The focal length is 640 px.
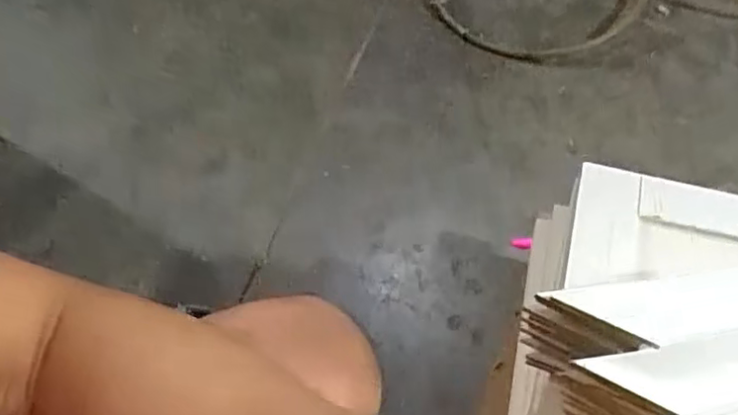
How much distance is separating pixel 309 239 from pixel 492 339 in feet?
0.96

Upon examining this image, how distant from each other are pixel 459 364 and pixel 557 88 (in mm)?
488

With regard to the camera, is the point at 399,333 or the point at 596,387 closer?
the point at 596,387

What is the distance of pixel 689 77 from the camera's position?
1041mm

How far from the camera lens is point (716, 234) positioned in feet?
1.44

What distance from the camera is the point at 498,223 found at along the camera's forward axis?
87.7cm

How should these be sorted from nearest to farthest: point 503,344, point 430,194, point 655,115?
1. point 503,344
2. point 430,194
3. point 655,115

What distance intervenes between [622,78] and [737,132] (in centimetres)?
21.7

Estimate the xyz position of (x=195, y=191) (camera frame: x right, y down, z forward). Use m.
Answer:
(-0.221, -0.019, 0.892)

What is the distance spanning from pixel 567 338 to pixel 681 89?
34.24 inches

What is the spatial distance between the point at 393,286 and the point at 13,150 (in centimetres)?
56.9

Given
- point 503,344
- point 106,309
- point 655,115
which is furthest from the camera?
point 655,115

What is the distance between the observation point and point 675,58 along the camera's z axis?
3.458 feet

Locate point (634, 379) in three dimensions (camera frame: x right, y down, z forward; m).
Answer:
(0.140, 0.091, 0.317)

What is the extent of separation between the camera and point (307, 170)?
2.926ft

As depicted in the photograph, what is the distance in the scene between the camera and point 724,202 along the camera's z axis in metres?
0.44

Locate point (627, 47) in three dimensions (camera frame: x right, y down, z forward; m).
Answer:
(0.443, -0.274, 1.065)

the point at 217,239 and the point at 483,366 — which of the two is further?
the point at 217,239

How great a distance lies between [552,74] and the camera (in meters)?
0.98

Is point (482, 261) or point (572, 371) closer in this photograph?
point (572, 371)

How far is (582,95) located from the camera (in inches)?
40.04

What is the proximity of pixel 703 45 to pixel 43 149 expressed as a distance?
3.385 ft

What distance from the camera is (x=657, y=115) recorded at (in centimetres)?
103.2
